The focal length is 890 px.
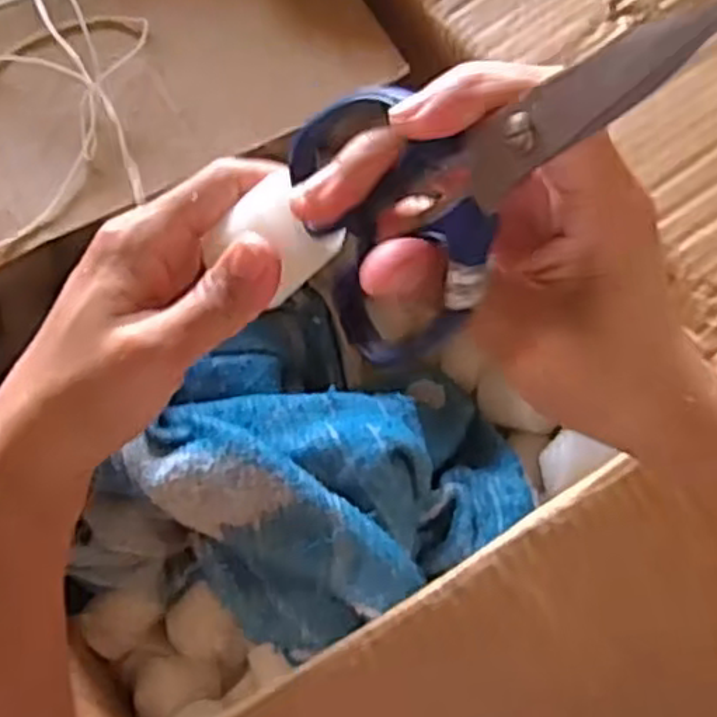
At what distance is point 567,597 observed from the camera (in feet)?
1.18

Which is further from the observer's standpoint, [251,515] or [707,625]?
[251,515]

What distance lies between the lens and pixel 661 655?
0.37 meters

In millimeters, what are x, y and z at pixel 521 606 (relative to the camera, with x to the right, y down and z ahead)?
(63, 94, 354)

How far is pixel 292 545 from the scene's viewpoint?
44.8 cm

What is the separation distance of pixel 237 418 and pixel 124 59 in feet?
0.72

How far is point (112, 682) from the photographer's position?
524 mm

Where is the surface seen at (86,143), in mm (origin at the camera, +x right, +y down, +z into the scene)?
(-151, -120, 492)

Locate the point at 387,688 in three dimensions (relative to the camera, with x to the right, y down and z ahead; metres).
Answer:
(0.012, 0.119, 0.344)

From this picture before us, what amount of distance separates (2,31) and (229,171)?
0.29 metres

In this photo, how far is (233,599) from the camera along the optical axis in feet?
1.55

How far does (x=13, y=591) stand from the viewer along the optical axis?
0.31 metres

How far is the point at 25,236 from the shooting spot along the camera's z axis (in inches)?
18.72

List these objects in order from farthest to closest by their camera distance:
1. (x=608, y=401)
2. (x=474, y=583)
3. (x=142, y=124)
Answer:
(x=142, y=124)
(x=474, y=583)
(x=608, y=401)

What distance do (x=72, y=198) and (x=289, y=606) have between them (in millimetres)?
242

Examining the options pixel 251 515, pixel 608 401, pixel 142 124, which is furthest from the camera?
pixel 142 124

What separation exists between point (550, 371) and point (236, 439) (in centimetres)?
22.3

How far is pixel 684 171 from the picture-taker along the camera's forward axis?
42.3 centimetres

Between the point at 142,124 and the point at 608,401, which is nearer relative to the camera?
the point at 608,401

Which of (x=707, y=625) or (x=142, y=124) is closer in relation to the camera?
(x=707, y=625)

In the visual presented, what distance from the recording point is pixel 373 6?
0.51 m

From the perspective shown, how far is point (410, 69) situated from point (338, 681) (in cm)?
33.3

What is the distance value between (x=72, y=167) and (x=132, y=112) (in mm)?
45
